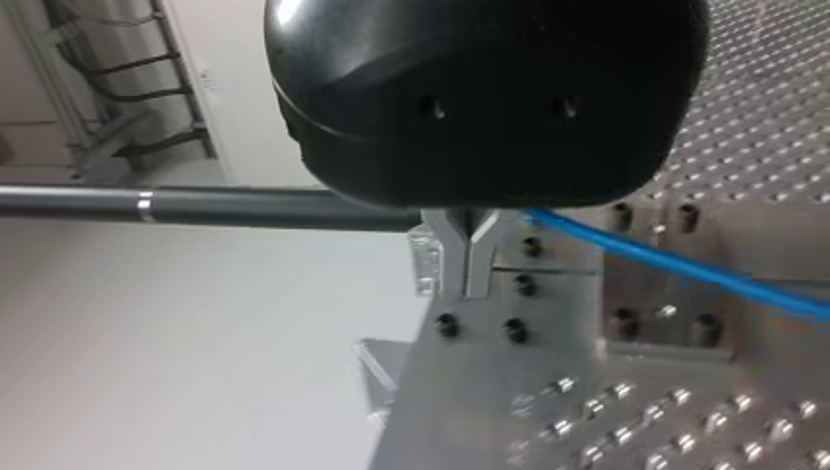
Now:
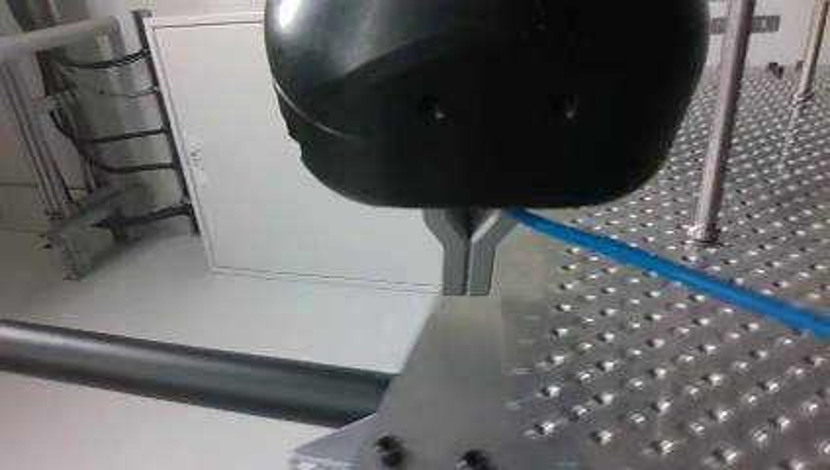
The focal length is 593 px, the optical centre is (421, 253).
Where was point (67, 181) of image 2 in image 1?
[83, 113]
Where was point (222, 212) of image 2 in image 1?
[236, 132]
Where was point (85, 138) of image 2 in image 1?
[92, 69]
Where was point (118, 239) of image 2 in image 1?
[135, 168]
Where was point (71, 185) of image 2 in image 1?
[86, 117]
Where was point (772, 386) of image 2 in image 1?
[729, 162]
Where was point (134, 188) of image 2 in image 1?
[145, 116]
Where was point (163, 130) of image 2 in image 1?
[169, 55]
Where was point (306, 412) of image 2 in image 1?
[403, 223]
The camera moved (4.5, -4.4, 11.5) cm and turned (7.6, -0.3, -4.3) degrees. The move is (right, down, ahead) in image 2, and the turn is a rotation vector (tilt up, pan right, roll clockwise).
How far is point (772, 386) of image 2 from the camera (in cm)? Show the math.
Match in image 1: (729, 162)
Lens distortion: small
With the camera's turn undone = (729, 162) rotated by (-7.6, 0.3, 4.3) degrees = (733, 264)
Disparity in y = 264 - 386 = -122 px
Pixels from centre = 264 - 253 = 11 px
Depth = (focal length * move down - pixels from centre * move ahead) / disparity = (593 * (-4.4) - 11 * 11.5) / (-122) = (-2609.2 - 126.5) / (-122) = -2735.7 / (-122) = 22.4 cm
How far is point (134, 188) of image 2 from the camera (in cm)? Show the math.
Match in image 1: (145, 116)
Lens distortion: small
With the camera's turn undone = (145, 116) rotated by (-7.6, 0.3, 4.3) degrees = (163, 178)
Disparity in x = 163 - 134 = 29 px
Pixels from centre = 163 - 421 = -258 px
Depth = (focal length * move right - pixels from centre * move ahead) / disparity = (593 * 4.5 - (-258) * 11.5) / 29 = (2668.5 - (-2967)) / 29 = 5635.5 / 29 = 194.3 cm
